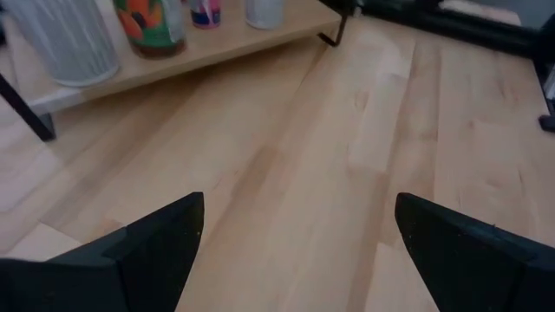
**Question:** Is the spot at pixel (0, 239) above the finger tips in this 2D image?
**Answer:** No.

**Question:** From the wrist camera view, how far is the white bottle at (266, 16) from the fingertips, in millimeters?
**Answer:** 324 mm, roughly.

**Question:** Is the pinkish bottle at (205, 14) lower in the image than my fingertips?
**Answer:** No.

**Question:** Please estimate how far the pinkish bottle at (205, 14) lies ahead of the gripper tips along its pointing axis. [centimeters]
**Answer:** 28.9 cm from the fingertips.

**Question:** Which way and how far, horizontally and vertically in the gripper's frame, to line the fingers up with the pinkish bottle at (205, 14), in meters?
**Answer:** Shift 0.103 m left and 0.105 m up.

